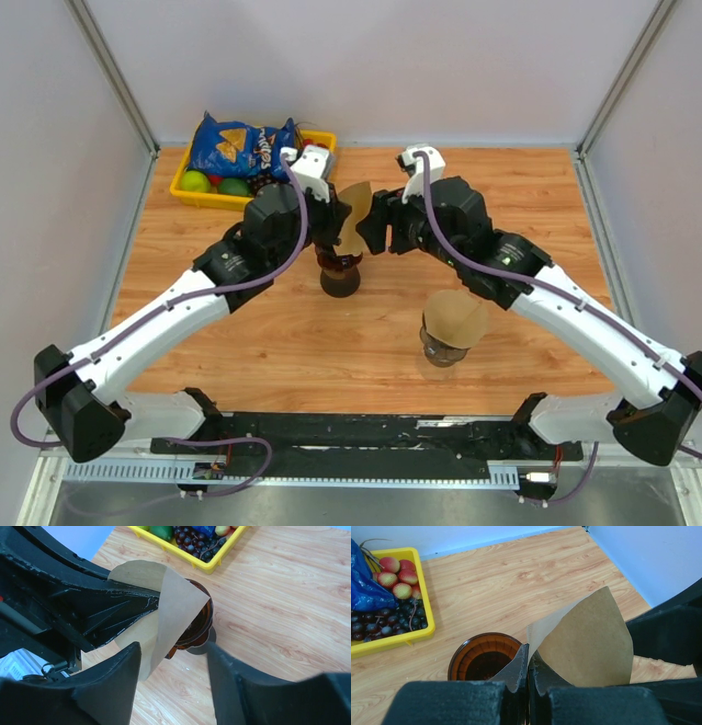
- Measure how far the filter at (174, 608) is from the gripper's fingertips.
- 3.2 cm
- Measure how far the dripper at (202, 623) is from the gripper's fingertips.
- 11.3 cm
